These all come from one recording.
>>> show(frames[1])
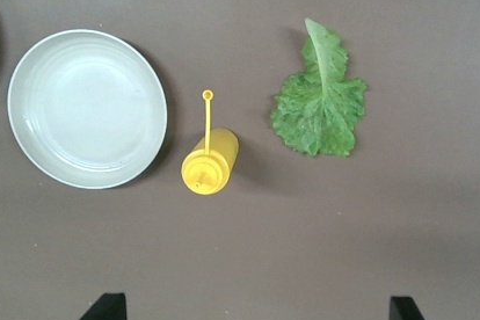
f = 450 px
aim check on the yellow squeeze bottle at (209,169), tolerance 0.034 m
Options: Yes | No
No
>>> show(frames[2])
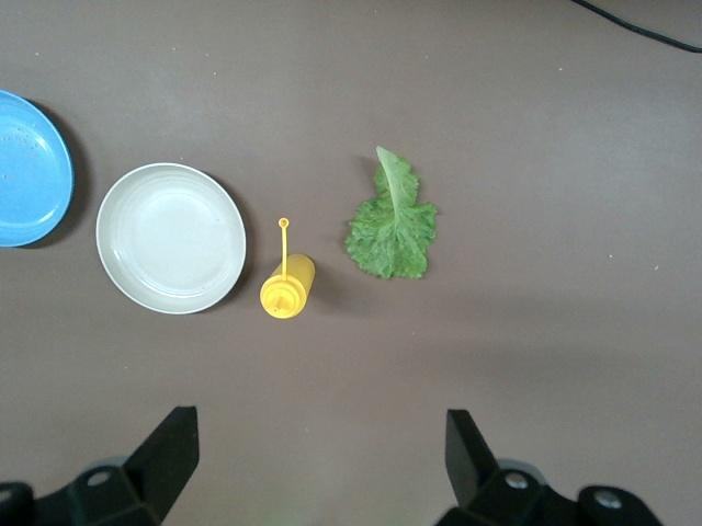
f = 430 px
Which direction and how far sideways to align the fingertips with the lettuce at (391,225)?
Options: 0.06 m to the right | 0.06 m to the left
0.06 m to the right
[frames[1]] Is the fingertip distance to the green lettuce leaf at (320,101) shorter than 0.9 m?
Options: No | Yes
Yes
